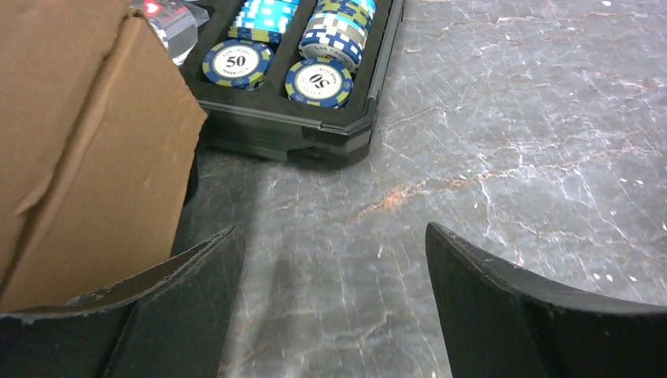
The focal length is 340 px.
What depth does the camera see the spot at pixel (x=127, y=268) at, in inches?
4.7 in.
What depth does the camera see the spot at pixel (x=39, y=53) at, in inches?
3.4 in.
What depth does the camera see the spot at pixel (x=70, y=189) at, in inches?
3.7 in.
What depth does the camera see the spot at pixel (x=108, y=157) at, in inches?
4.3 in.
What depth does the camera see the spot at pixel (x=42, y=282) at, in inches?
3.5 in.
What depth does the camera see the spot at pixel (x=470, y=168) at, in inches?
9.2 in.
